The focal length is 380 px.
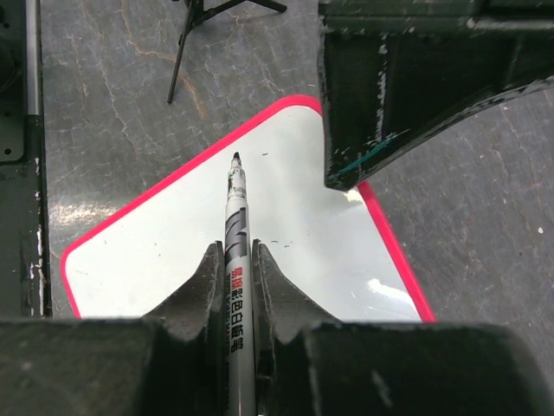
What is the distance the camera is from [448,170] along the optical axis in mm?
463

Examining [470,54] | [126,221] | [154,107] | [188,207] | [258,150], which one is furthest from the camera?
[154,107]

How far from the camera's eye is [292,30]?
455 millimetres

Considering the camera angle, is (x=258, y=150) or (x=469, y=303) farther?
(x=469, y=303)

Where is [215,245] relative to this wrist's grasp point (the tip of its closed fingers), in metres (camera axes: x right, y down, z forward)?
(-0.008, -0.004, -0.015)

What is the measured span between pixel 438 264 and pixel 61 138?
0.431m

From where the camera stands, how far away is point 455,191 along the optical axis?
1.509ft

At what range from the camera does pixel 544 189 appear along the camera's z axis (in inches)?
19.23

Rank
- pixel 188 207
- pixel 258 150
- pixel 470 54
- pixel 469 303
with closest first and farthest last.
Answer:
pixel 470 54 → pixel 258 150 → pixel 188 207 → pixel 469 303

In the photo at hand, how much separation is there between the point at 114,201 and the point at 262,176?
0.211 metres

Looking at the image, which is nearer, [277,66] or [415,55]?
[415,55]

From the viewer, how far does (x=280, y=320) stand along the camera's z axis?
0.250 feet

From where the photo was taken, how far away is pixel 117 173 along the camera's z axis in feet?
1.229

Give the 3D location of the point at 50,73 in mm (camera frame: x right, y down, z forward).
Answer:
(-242, -144, 379)

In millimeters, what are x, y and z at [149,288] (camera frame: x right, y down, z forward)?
(-99, 62, 282)

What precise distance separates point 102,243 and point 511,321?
442 mm

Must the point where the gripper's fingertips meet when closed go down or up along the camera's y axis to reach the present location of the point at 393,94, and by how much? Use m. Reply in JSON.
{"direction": "up", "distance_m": 0.060}

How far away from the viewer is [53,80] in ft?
1.242

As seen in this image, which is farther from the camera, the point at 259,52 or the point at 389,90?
the point at 259,52

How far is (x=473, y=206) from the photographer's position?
0.461 m

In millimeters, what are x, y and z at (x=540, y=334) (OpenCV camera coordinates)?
(297, 143, 447)

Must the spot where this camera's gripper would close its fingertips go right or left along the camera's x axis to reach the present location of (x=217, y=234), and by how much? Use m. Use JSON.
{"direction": "left", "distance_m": 0.025}

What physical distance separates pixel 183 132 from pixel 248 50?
0.128 meters

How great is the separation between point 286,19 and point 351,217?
0.341 meters

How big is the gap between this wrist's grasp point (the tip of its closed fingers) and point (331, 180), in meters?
0.063

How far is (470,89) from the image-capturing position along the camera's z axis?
0.440 feet

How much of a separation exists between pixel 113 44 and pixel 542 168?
537 mm
